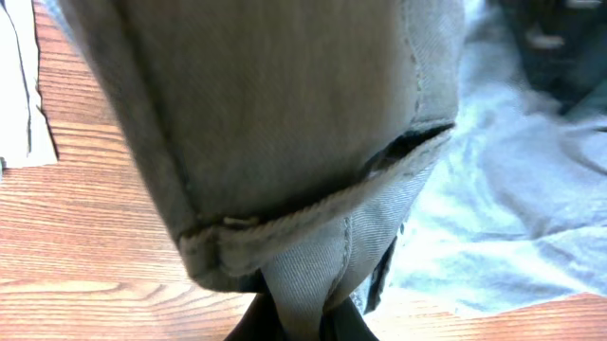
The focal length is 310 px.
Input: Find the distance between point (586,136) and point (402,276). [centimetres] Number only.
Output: 21.3
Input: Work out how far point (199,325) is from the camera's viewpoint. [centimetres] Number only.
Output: 33.3
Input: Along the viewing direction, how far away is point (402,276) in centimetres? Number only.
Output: 32.5
